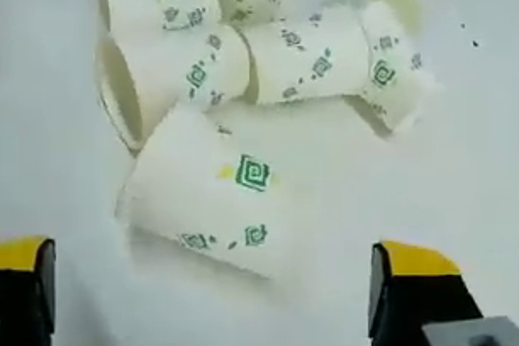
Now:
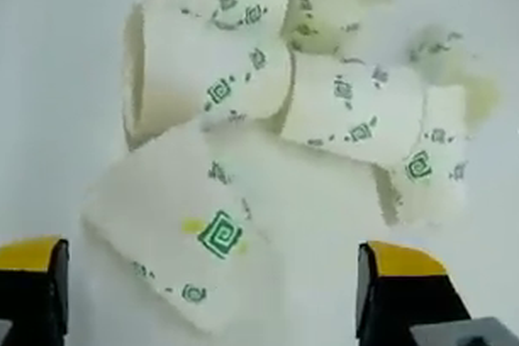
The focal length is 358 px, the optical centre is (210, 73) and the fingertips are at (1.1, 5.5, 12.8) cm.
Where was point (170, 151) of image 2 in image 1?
[181, 127]
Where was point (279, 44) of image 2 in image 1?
[225, 28]
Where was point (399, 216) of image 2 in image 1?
[386, 123]
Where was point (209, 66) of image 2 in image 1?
[181, 60]
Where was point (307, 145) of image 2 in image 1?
[283, 99]
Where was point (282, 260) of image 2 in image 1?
[308, 188]
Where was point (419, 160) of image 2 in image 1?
[381, 69]
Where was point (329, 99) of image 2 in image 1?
[284, 50]
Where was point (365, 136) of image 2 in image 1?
[327, 68]
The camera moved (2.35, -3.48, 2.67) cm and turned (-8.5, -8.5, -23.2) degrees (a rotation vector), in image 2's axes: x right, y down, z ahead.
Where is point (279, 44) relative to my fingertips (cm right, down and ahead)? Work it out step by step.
Same point in image 1: (225, 28)
Lens distortion: small
Corrected for the turn = (225, 28) rotated by (8.5, 8.5, 23.2) degrees = (307, -6)
Disparity in y = -6 - 44 = -50 px
Pixels from centre = -6 - 73 = -79 px
Depth = (focal length · move down - pixels from centre · move ahead) / disparity = (358 · (-3.48) - (-79) · 2.67) / (-50) = (-1245.84 - (-210.93)) / (-50) = -1034.91 / (-50) = 20.7 cm
Right of the camera = (x - centre x) · depth / focal length = (279 - 210) · 20.7 / 358 = 4.0 cm
Down from the camera = (y - centre y) · depth / focal length = (44 - 73) · 20.7 / 358 = -1.7 cm
Offset = (right, down, depth) - fingertips = (4.0, -1.7, 20.7) - (1.1, 5.5, 12.8) = (2.9, -7.2, 7.9) cm
Between the fingers? no
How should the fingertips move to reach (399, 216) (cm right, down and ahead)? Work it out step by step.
Same point in image 1: (386, 123)
Lens distortion: too large to triangulate
Depth ≈ 20.8 cm
Right of the camera ≈ 13.0 cm
Down from the camera ≈ 9.8 cm
Offset = (right, down, depth) - fingertips = (13.0, 9.8, 20.8) - (1.1, 5.5, 12.8) = (11.9, 4.3, 8.0) cm
Between the fingers? no
